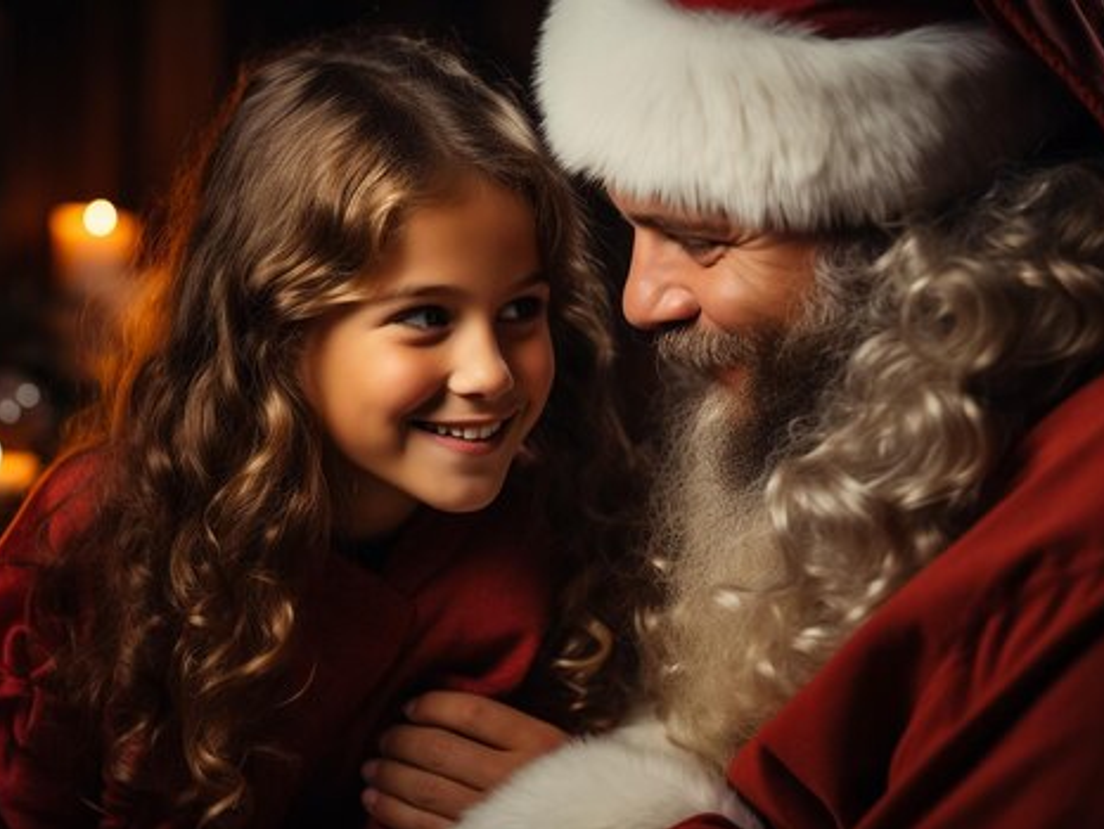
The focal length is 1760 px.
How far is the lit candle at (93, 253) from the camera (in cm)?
360.4
